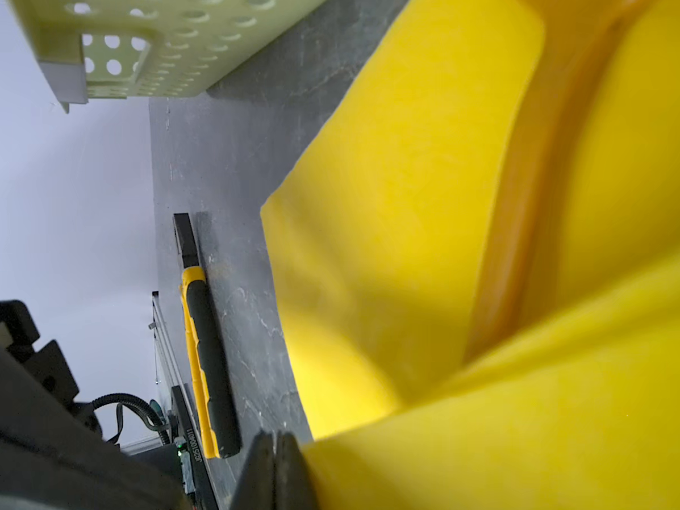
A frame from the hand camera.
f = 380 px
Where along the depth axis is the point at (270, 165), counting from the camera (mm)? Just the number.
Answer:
162
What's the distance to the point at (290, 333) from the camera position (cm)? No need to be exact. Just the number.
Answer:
16
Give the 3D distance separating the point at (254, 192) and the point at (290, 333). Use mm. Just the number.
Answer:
67
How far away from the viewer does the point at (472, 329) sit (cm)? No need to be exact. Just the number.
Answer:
8
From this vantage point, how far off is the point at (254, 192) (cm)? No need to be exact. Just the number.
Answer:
18
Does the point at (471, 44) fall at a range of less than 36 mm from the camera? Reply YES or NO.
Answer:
NO
